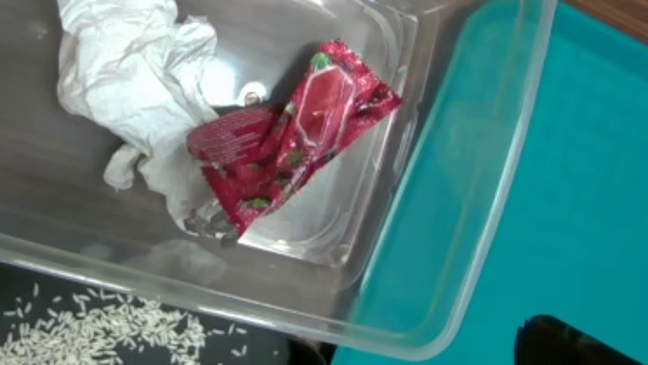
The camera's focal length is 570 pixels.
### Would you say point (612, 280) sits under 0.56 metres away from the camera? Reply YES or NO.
YES

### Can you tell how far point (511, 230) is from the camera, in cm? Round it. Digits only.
39

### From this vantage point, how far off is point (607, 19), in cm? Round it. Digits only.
40

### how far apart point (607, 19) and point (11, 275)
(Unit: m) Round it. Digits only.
0.41

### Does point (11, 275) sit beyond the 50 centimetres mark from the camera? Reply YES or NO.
NO

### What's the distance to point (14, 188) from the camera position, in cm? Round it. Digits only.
29

